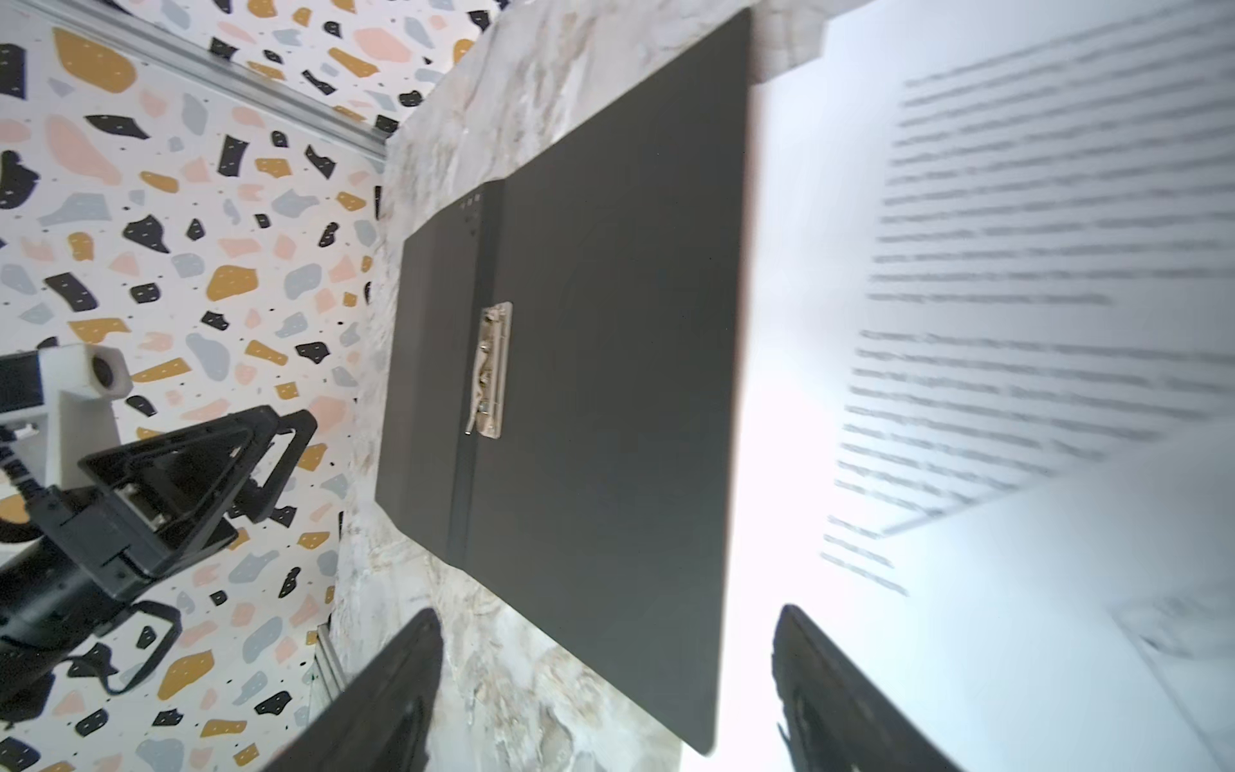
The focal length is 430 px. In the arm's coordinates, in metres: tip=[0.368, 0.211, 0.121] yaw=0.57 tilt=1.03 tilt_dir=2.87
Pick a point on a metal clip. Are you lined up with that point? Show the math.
Metal clip: at (495, 317)
Going straight down, the gripper lands at: (805, 569)
Offset right in the image ≈ -0.222 m
Offset up in the image ≈ 0.152 m
Image right, in the arm's axes = (cos(yaw), sin(yaw)) = (cos(0.57), sin(0.57)) = (0.842, 0.540)
Image up, in the arm's axes = (-sin(yaw), cos(yaw)) = (-0.540, 0.842)
Move = offset right * image right + offset up * image up = -0.222 * (0.842, 0.540) + 0.152 * (-0.540, 0.842) = (-0.269, 0.008) m
New position = tip + move = (0.368, 0.211) + (-0.269, 0.008) = (0.099, 0.219) m
Distance to move = sqrt((-0.269)^2 + 0.008^2) = 0.269 m
Lined up (within 0.02 m)? 0.269 >= 0.02, so no
